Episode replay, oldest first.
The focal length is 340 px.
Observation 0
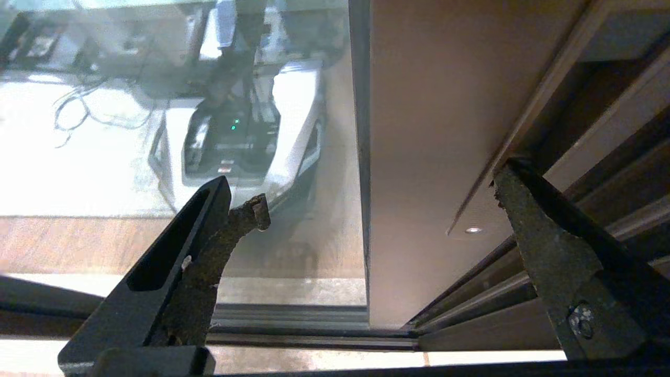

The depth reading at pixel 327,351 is 98.6 cm.
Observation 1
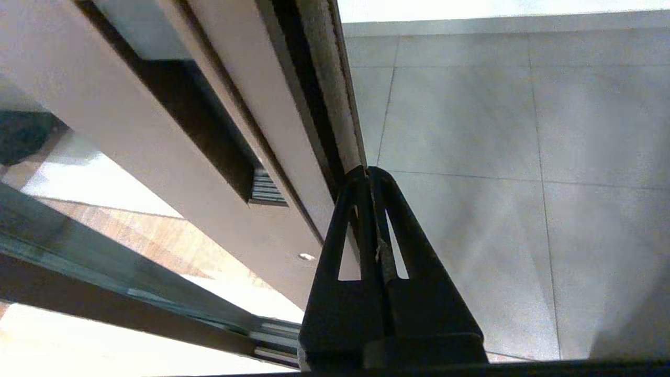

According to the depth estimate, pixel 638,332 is 102.8 cm from the camera.
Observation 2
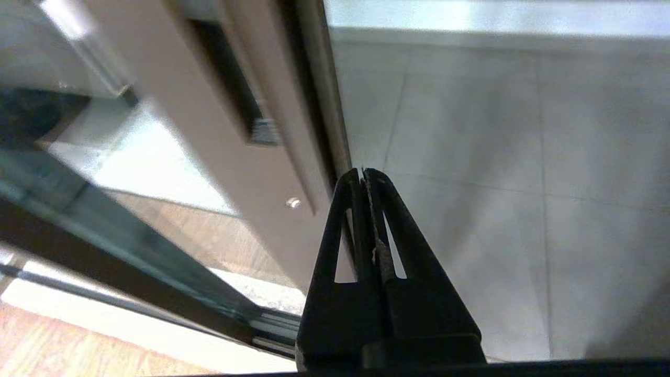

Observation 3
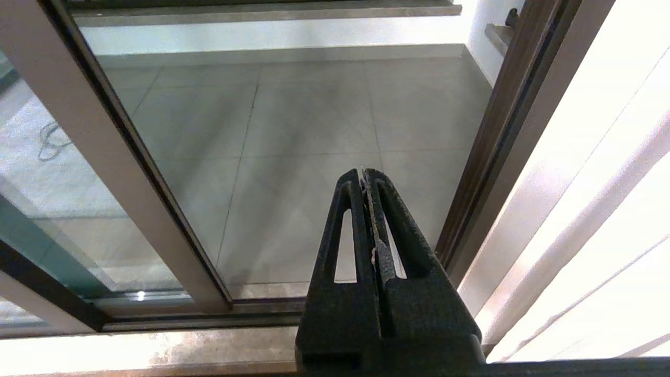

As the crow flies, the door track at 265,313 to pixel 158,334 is 33.8 cm.
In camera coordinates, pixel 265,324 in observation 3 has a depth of 101.2 cm.
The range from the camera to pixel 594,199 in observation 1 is 121.7 cm.
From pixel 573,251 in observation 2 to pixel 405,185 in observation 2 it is 65.6 cm.
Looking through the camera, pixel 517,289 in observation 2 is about 117.4 cm away.
